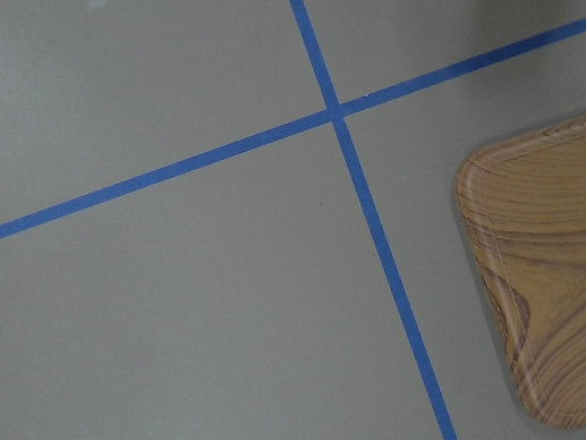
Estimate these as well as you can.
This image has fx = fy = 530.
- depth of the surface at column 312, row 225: 0.401 m
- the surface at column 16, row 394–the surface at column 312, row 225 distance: 0.264 m
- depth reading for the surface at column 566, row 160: 0.380 m
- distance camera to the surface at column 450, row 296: 0.398 m
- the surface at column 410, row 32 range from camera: 0.397 m
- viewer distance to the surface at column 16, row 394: 0.410 m
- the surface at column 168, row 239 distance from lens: 0.405 m
